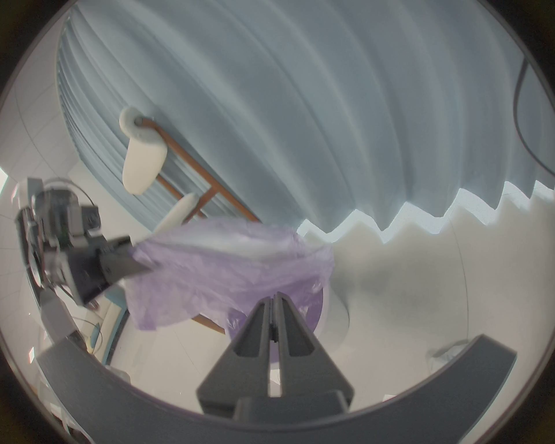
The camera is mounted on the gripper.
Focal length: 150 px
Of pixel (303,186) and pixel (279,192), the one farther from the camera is pixel (279,192).
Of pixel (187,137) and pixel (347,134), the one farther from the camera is pixel (187,137).
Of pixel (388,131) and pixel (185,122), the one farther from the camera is pixel (185,122).
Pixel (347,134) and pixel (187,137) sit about 44.1cm from each other.
